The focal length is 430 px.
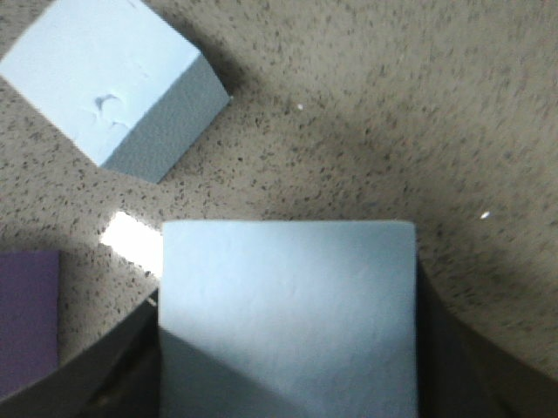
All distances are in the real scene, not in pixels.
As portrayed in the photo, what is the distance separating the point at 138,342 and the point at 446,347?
0.060m

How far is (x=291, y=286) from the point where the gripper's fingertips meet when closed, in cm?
2.2

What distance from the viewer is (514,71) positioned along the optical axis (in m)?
0.212

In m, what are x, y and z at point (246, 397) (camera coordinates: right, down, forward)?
(-0.007, 0.044, 0.095)

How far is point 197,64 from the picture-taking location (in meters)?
0.169

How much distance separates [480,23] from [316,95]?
0.292 feet

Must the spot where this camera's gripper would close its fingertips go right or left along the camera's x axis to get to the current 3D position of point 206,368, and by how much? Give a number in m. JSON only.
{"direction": "left", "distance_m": 0.018}

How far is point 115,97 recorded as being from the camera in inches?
6.48

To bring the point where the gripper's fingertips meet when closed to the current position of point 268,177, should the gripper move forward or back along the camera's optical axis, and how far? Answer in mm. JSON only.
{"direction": "forward", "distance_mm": 100}

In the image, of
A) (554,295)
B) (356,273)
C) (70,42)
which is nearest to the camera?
(356,273)

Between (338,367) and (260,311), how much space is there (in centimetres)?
2.1

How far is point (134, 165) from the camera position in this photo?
186mm

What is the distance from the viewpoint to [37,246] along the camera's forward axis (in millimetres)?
223

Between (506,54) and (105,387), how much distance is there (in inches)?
8.85

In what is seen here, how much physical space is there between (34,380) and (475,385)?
0.659 feet

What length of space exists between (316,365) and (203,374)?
0.025 metres

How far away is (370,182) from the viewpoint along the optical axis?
212 millimetres

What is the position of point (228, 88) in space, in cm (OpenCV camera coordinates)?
(-2.5, -5.7, 22.3)

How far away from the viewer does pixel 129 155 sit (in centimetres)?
17.6

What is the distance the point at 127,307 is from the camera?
21.6 centimetres

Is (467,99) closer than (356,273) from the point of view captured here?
No

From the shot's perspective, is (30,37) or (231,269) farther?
(30,37)

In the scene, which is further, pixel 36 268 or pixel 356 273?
pixel 36 268

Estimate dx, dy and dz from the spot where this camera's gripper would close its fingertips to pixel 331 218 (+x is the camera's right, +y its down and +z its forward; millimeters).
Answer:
(24, -22, 95)

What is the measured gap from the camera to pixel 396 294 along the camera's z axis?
98mm

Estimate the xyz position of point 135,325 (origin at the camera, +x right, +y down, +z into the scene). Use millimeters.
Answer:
(-30, 27, 91)

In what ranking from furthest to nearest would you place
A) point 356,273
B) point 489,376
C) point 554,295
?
point 554,295 > point 356,273 > point 489,376
